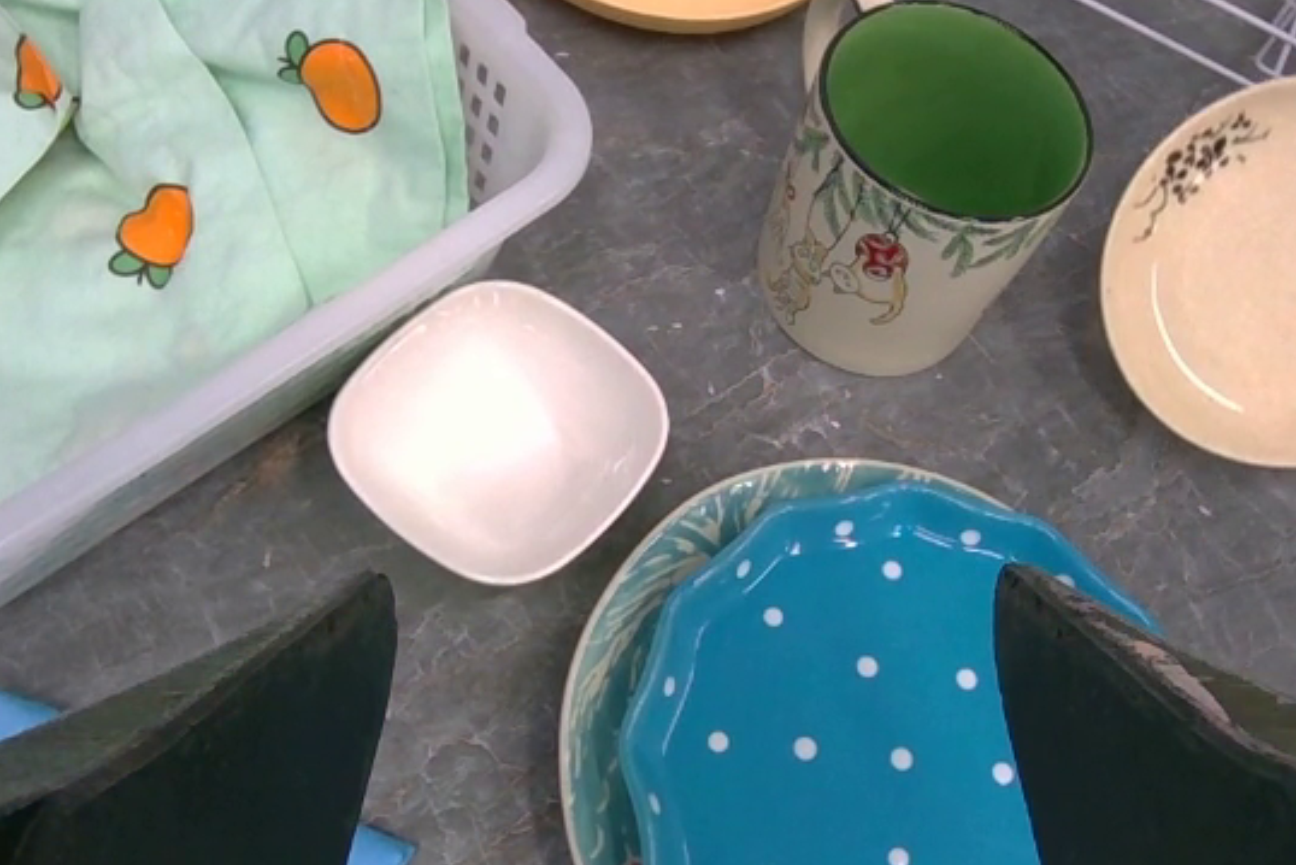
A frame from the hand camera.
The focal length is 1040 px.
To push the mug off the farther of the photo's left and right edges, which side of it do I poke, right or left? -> right
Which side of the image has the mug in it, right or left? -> right
